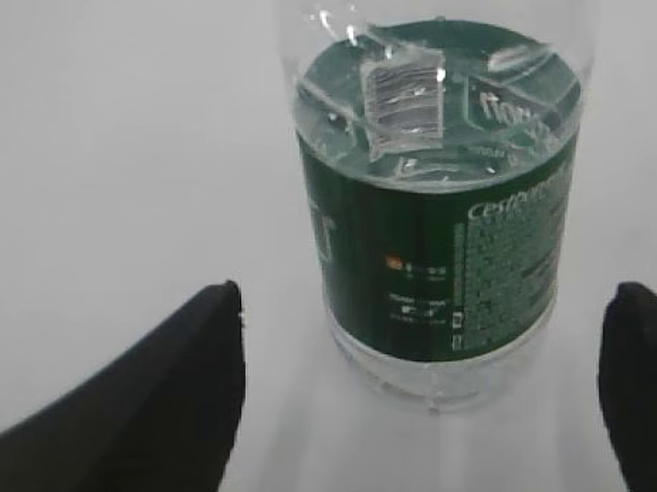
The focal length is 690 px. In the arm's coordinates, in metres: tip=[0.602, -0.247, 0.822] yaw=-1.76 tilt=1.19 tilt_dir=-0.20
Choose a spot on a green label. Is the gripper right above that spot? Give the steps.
Green label: pixel (437, 277)
Where the gripper would land: (415, 458)
Error right in the image ~ 0.004 m
Error up in the image ~ 0.014 m
Image right, in the arm's axes = (cos(yaw), sin(yaw)) = (cos(-1.76), sin(-1.76)) = (-0.188, -0.982)
Image up, in the arm's axes = (-sin(yaw), cos(yaw)) = (0.982, -0.188)
Move = error right * image right + error up * image up = 0.004 * (-0.188, -0.982) + 0.014 * (0.982, -0.188) = (0.013, -0.007) m
Target = tip + move = (0.602, -0.247) + (0.013, -0.007) = (0.615, -0.254) m
Distance to move = sqrt(0.013**2 + (-0.007)**2) = 0.015 m
Lined up (within 0.02 m)? 0.015 < 0.02, so yes
